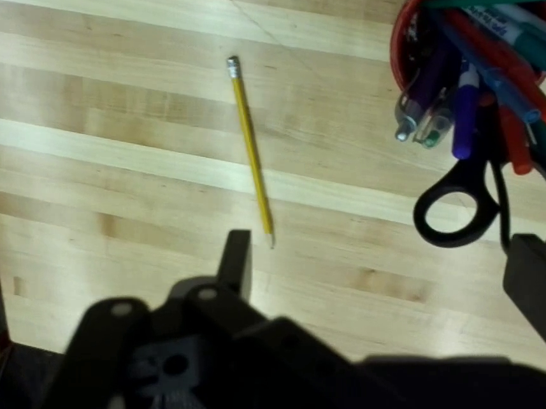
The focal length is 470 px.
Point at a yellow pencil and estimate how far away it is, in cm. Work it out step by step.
Location: (251, 150)
Edge pixels: (231, 55), (272, 247)
Size in pixels = sqrt((272 - 231)^2 + (247 - 55)^2) = 196 px
Real size: about 17.8 cm
Depth = focal length * real size / size in pixels = 470 * 17.8 / 196 = 42.7 cm
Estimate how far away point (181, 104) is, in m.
0.401
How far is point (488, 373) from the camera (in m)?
0.092
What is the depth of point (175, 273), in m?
0.482
